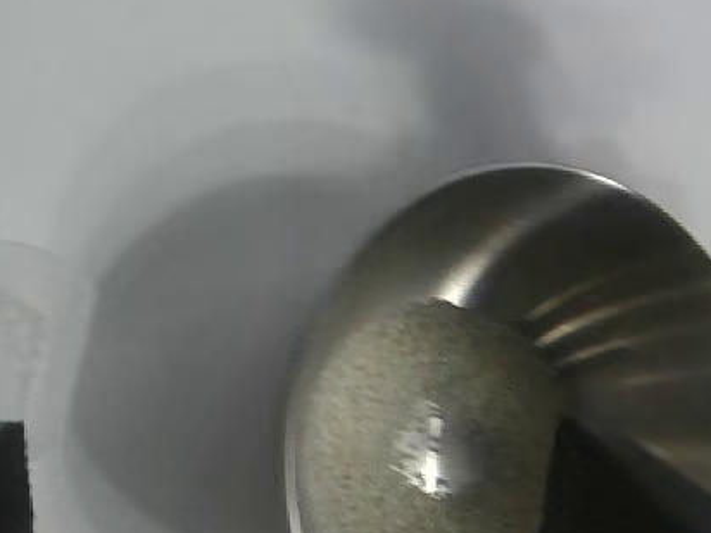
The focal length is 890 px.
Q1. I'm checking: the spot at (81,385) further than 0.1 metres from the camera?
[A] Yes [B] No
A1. [A]

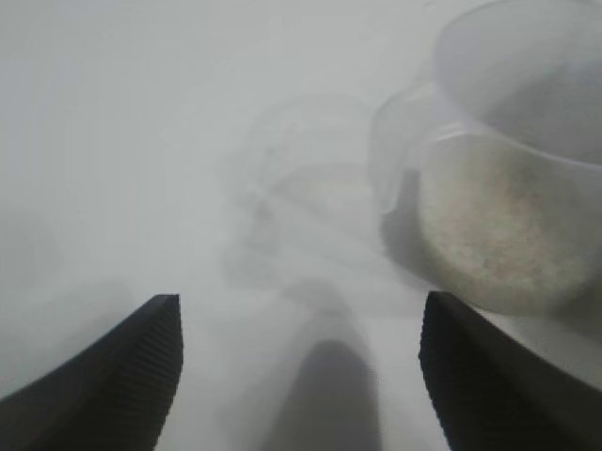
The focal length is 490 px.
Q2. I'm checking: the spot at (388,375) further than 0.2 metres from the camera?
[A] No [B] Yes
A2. [A]

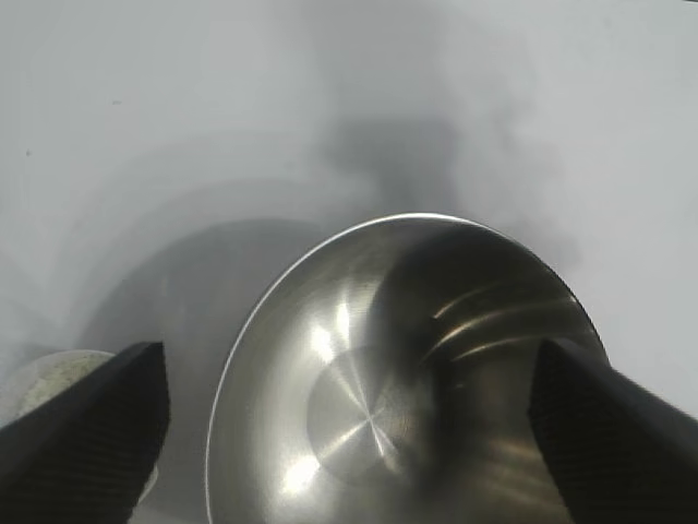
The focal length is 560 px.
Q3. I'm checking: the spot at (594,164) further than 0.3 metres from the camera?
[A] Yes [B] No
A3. [A]

